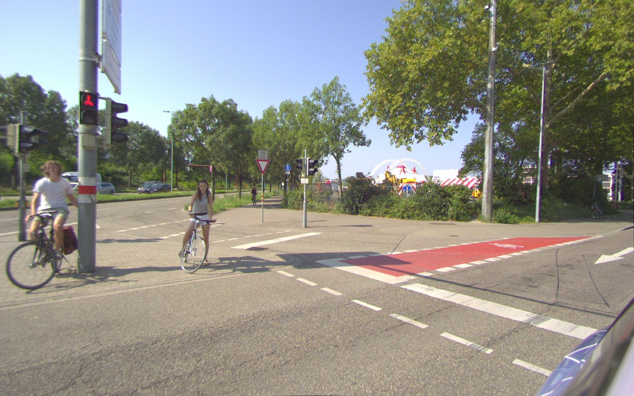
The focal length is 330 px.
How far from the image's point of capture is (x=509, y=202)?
721 inches

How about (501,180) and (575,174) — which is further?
(575,174)

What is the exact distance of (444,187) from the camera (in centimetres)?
1822

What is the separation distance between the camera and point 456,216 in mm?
17732

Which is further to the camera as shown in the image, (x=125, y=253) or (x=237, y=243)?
(x=237, y=243)

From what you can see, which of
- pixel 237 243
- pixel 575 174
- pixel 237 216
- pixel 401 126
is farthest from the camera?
pixel 575 174

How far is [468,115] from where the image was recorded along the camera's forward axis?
2325 cm

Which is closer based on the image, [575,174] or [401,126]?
[401,126]

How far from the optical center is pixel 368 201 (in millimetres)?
20383

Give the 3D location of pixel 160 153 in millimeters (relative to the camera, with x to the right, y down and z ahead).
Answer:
(-28149, -7191, 60515)

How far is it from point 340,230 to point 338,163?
8332mm

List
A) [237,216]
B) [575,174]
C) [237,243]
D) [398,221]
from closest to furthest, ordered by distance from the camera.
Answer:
1. [237,243]
2. [398,221]
3. [237,216]
4. [575,174]

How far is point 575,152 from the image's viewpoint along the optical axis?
26.7 metres

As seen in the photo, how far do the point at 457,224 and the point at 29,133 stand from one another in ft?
54.4

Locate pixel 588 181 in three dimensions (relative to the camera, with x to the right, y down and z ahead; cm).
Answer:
(2151, -100, 2559)

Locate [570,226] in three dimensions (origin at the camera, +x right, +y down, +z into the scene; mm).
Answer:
(12815, 1535, 16321)

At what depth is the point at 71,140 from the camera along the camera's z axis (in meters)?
45.4

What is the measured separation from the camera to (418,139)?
23.9 m

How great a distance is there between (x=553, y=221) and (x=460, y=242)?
1094cm

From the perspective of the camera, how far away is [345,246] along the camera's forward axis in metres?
9.35

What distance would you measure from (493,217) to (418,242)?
8.91 meters

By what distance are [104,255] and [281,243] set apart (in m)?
4.42

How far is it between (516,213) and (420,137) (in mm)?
6862
